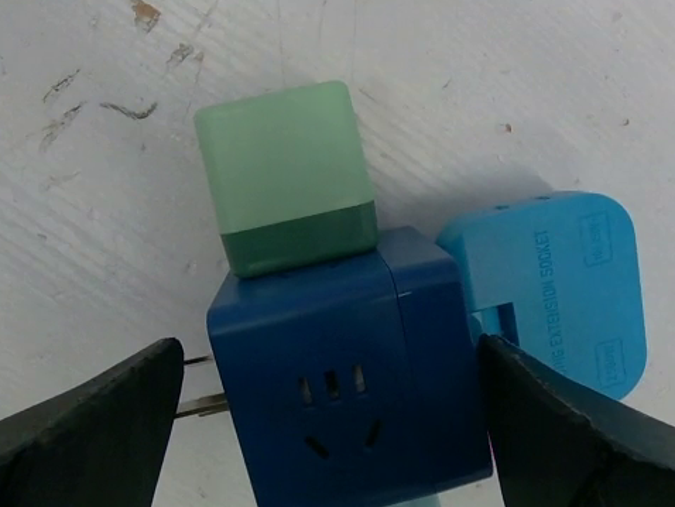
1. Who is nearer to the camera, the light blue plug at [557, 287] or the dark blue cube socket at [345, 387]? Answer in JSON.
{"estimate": "dark blue cube socket"}
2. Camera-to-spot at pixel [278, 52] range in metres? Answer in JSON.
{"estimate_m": 0.167}
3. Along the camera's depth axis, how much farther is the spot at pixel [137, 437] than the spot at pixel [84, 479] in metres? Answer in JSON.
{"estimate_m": 0.024}
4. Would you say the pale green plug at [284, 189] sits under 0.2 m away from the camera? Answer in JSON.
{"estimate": true}
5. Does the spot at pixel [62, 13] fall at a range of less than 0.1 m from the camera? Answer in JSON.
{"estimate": false}
